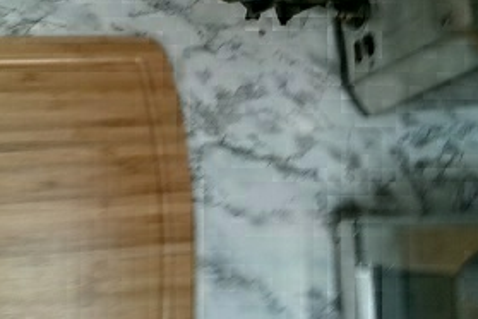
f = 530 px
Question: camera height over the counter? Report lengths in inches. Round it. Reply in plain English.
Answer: It's 16 inches up.

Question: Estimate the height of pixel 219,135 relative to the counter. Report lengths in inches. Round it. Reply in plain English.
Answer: Its height is 0 inches.

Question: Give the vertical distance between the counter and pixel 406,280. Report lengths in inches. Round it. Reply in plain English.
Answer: Its height is 2 inches.

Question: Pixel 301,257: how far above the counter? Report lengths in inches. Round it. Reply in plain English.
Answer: Its height is 0 inches.

